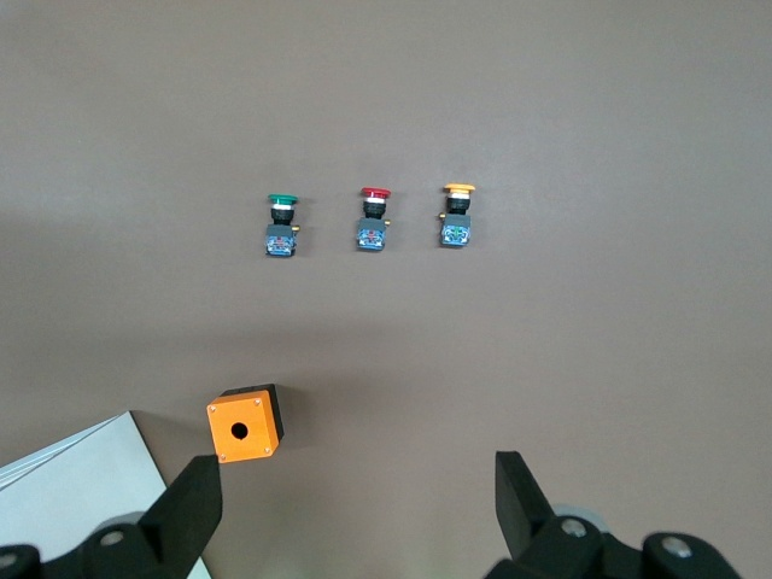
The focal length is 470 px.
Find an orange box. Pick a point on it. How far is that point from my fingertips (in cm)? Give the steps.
Where the fingertips would meet: at (358, 461), depth ~ 16.4 cm
Orange box: at (245, 416), depth ~ 58.7 cm
Ahead = object depth - fingertip depth = 58.7 - 16.4 = 42.3 cm
Right of the fingertips ~ -17.0 cm
Down from the fingertips ~ 9.8 cm
Total distance = sqrt(ahead**2 + right**2 + down**2) = sqrt(42.3**2 + (-17.0)**2 + 9.8**2) = 46.6 cm
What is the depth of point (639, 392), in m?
0.633
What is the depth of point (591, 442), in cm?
64.3
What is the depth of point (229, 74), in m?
0.603
